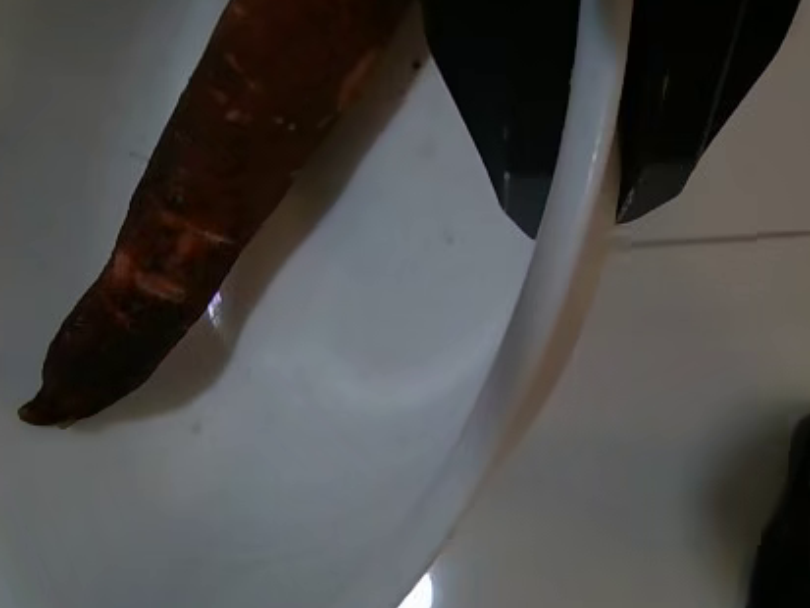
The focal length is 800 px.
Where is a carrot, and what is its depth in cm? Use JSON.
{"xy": [312, 14], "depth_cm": 11.8}
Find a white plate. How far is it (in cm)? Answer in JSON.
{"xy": [167, 563], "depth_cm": 13.5}
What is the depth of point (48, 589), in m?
0.132
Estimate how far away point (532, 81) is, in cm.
7.0
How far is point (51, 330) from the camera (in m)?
0.167
